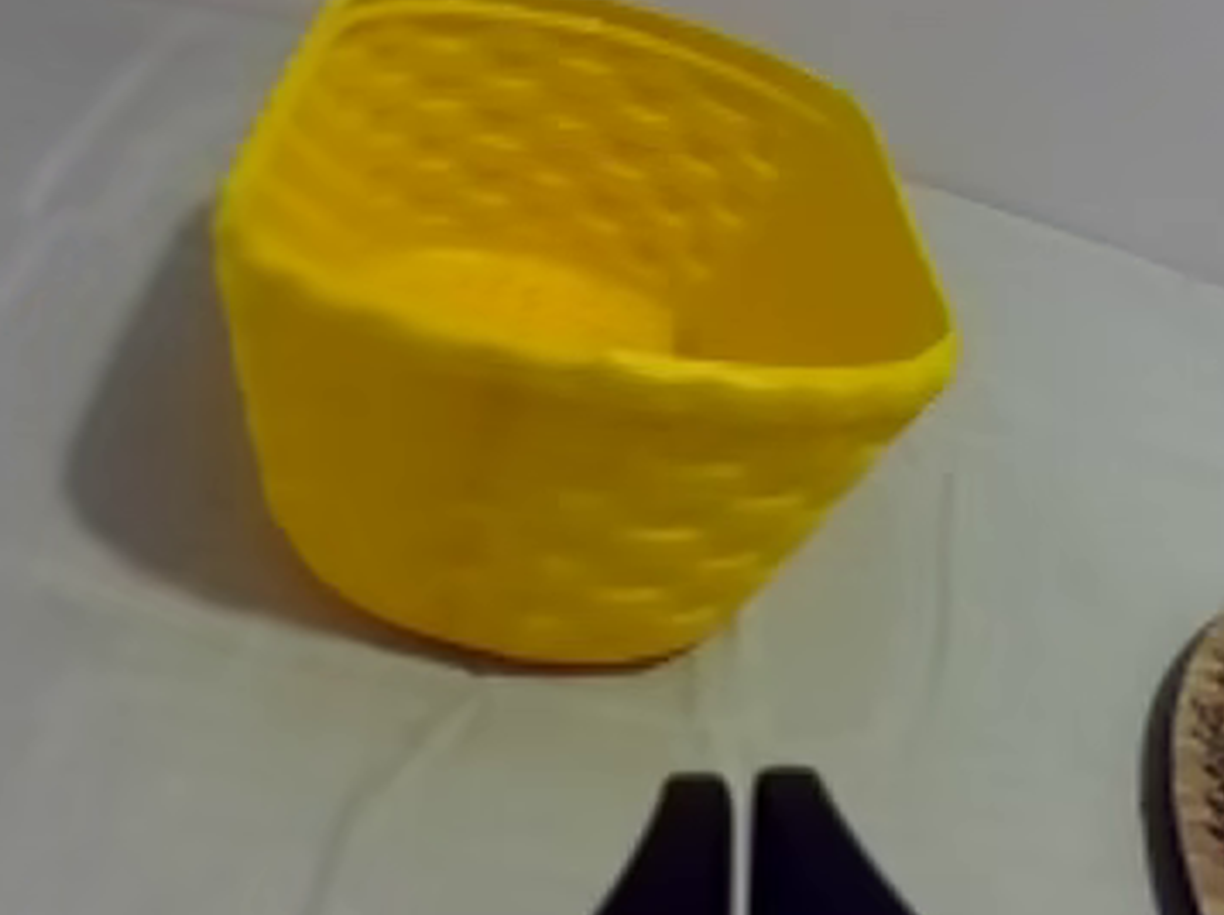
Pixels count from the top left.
Before I do anything, I need to know how wide the yellow basket at pixel x=584, y=293 is. Answer in a sentence.
Answer: The estimated width of the yellow basket at pixel x=584, y=293 is 17.4 centimetres.
distance camera the yellow basket at pixel x=584, y=293
Answer in a sentence.
Answer: The yellow basket at pixel x=584, y=293 lies at roughly 50.4 centimetres from the camera.
